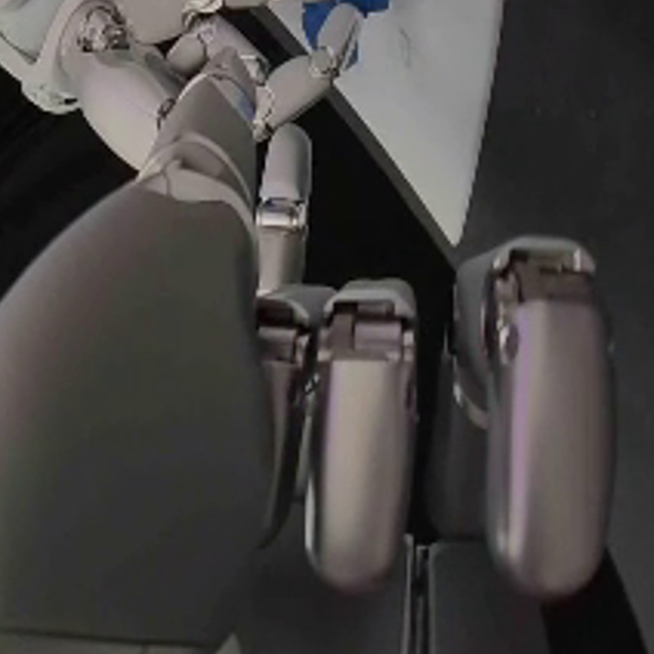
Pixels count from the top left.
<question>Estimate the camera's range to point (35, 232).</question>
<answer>0.93 m</answer>
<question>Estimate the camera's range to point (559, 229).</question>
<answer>0.19 m</answer>
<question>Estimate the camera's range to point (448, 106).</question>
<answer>0.22 m</answer>
